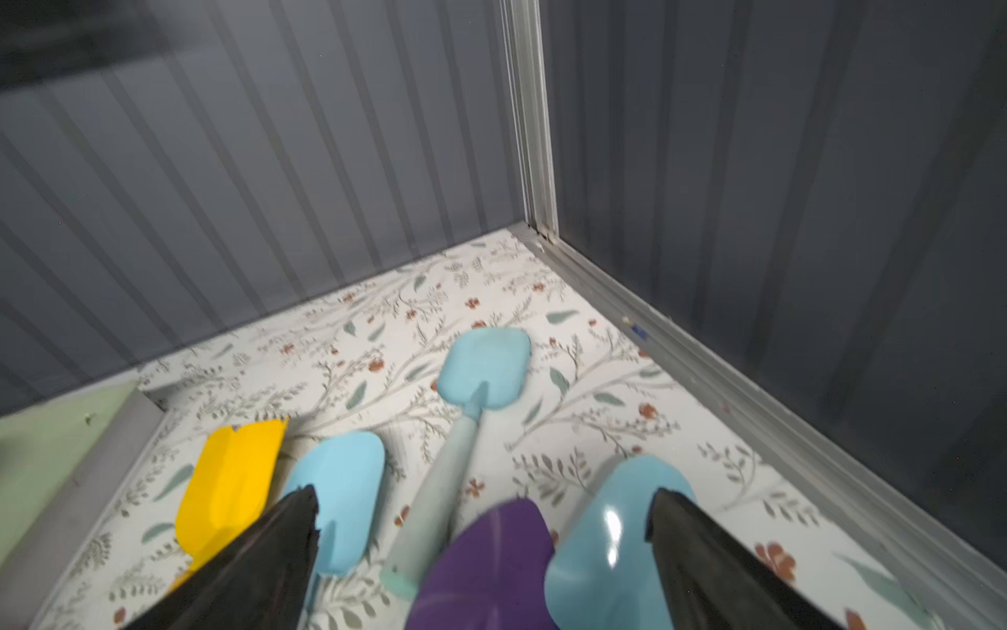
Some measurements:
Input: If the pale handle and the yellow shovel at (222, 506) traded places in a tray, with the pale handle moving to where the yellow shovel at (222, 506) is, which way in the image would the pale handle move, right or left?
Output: left
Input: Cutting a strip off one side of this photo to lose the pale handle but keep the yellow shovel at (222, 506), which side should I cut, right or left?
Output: right
